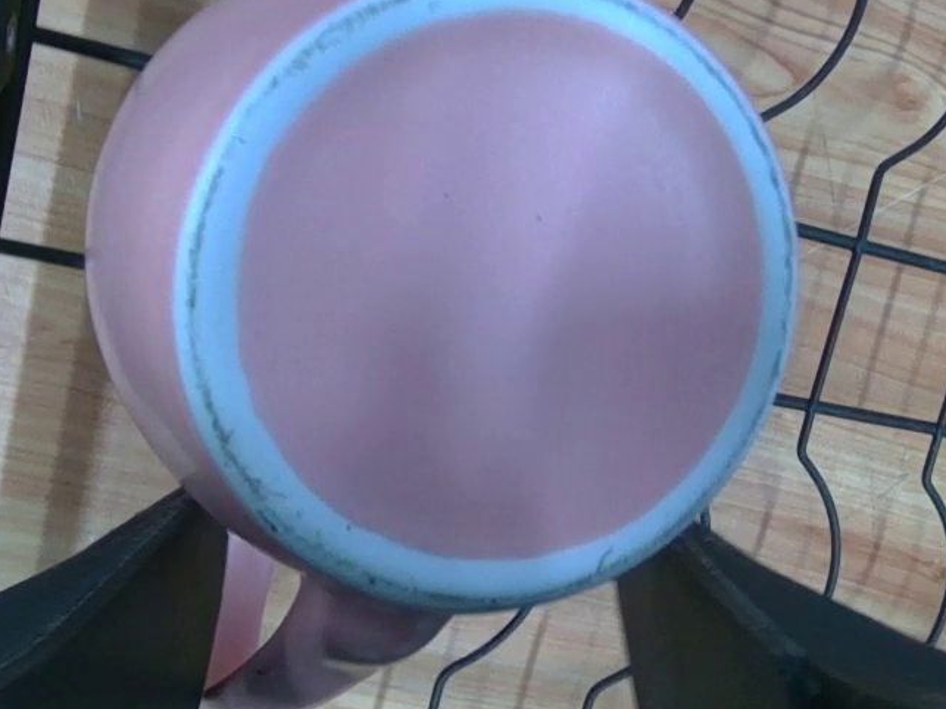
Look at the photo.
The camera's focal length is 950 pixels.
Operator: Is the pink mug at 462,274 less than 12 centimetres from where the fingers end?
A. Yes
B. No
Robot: A.
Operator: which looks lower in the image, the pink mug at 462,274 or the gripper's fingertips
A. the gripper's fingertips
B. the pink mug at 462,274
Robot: A.
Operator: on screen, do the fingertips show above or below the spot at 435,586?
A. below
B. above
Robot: B.
